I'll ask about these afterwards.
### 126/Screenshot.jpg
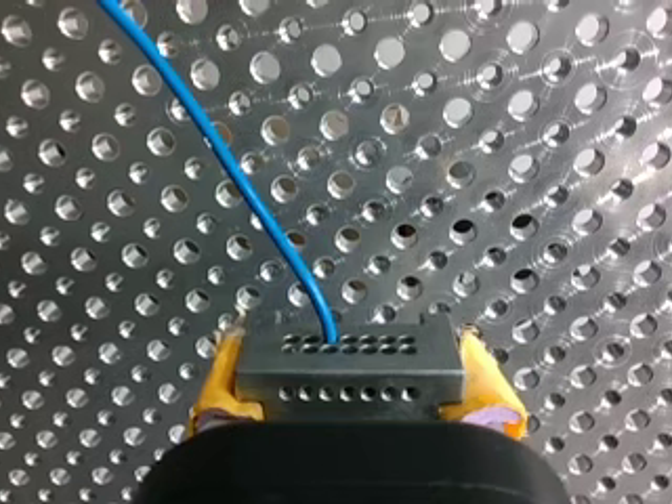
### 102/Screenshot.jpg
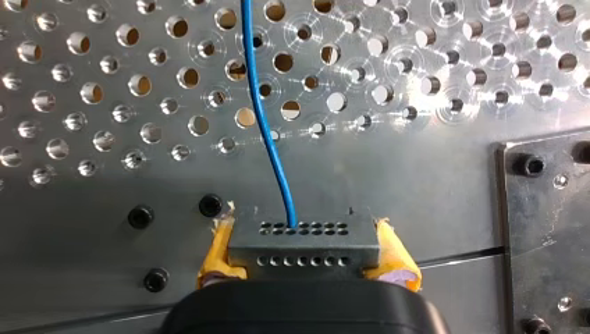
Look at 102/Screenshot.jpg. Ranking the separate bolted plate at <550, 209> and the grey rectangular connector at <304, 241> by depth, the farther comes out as the separate bolted plate.
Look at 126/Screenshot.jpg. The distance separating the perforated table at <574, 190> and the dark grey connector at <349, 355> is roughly twelve centimetres.
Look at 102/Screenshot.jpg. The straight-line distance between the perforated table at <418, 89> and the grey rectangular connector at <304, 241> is nine centimetres.
